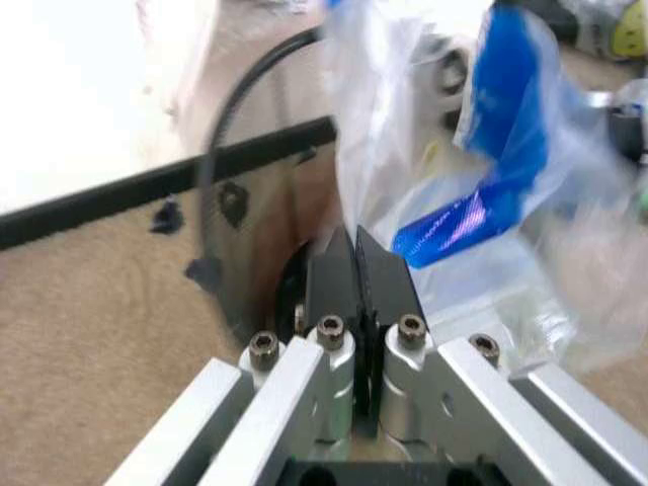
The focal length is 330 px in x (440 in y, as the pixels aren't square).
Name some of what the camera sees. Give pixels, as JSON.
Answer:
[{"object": "bag", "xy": [505, 203]}]

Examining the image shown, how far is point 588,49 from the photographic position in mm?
846

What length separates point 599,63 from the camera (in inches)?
32.60
